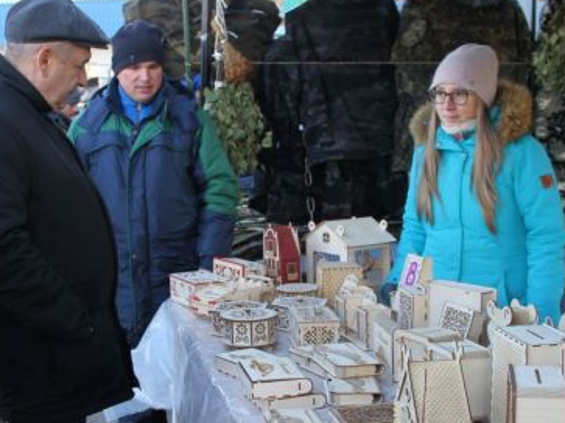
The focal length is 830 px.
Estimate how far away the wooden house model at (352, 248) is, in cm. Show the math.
Edge pixels: (304, 247), (394, 247)
True size ≈ 32.5 cm
Apparent size = 394 − 304 = 90 px
Depth = focal length × true size / apparent size = 830 × 32.5 / 90 = 299.7 cm
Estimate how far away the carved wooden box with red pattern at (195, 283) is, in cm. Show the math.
Edge pixels: (169, 288), (225, 281)
True size ≈ 20.3 cm
Apparent size = √((225 − 169)² + (288 − 281)²) = 56 px
Depth = focal length × true size / apparent size = 830 × 20.3 / 56 = 300.9 cm
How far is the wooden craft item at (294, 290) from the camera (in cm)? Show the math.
Edge pixels: (275, 289), (318, 289)
True size ≈ 14.2 cm
Apparent size = 318 − 275 = 43 px
Depth = focal length × true size / apparent size = 830 × 14.2 / 43 = 274.1 cm
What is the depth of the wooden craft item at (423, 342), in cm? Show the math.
Edge pixels: (392, 377), (455, 333)
True size ≈ 17.0 cm
Apparent size = √((455 − 392)² + (377 − 333)²) = 77 px
Depth = focal length × true size / apparent size = 830 × 17.0 / 77 = 183.2 cm
